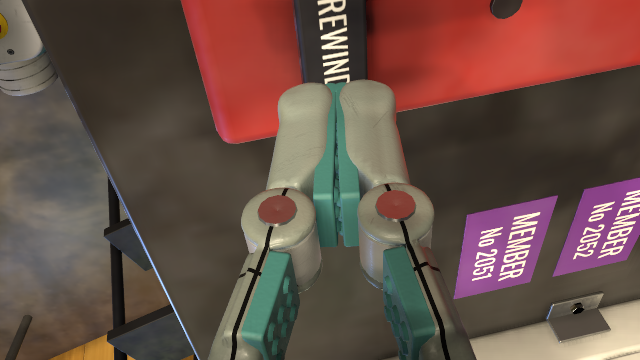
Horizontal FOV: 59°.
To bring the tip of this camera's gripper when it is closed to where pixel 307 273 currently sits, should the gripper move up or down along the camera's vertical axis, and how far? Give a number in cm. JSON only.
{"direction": "down", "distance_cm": 2.5}

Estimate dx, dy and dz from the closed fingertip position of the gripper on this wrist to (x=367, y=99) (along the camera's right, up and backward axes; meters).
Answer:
(0.006, 0.008, 0.005)

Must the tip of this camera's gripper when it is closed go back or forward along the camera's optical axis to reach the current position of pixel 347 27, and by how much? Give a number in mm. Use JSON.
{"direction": "forward", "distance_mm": 39}

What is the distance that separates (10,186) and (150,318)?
2.095 ft

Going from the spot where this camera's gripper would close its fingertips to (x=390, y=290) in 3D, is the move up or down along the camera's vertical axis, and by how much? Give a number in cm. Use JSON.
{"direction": "down", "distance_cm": 2.6}

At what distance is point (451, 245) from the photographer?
33.3 centimetres

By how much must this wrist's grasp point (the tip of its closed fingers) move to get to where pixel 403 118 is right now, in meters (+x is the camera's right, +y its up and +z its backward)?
(0.034, 0.020, -0.137)

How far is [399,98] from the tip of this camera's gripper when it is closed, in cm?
7.6

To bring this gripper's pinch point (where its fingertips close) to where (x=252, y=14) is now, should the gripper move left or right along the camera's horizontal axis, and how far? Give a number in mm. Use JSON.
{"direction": "left", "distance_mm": 23}

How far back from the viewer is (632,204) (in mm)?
341

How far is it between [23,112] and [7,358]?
83.7cm

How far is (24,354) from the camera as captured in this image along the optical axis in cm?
197.2

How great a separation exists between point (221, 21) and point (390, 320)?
0.329ft

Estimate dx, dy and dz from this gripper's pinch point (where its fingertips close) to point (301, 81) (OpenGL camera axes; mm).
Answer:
(-10, 22, -57)

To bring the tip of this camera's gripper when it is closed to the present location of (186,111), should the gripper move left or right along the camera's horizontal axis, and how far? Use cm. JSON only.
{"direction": "left", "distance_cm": 5.8}

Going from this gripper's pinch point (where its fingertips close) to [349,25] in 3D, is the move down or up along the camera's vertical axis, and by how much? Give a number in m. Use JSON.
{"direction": "up", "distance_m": 0.035}

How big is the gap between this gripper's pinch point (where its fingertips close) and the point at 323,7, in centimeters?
5.1

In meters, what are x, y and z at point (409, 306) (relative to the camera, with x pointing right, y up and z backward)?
(0.013, -0.018, -0.082)

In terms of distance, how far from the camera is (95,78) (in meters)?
0.211

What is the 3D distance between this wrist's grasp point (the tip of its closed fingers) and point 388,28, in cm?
6.4
